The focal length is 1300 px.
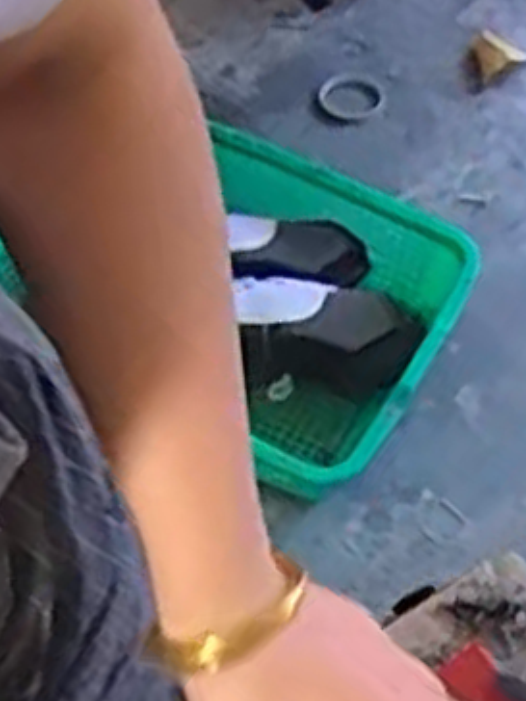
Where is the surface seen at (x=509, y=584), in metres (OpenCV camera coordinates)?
(0.111, 0.105, 0.584)

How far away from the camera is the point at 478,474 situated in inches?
57.13

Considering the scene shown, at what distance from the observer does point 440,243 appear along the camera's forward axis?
56.57 inches

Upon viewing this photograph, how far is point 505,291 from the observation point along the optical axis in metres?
1.57

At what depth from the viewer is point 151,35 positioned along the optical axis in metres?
0.39

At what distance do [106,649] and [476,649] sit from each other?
0.16 meters

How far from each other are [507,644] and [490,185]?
1130mm

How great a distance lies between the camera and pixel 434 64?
1.75 m

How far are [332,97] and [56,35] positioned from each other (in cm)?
135.2

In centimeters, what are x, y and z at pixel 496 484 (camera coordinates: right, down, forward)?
(25.9, 14.8, 143.9)

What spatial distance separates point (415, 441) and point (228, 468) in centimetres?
105.4

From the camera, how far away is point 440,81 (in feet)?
5.64

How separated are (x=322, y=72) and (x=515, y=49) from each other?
26.5 cm

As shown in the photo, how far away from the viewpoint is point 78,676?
0.50 m

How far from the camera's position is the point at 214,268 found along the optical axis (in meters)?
0.42

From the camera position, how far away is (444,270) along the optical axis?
1.44m

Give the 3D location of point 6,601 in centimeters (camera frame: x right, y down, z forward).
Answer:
(-8.4, 8.2, 43.6)

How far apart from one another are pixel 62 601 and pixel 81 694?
0.07m
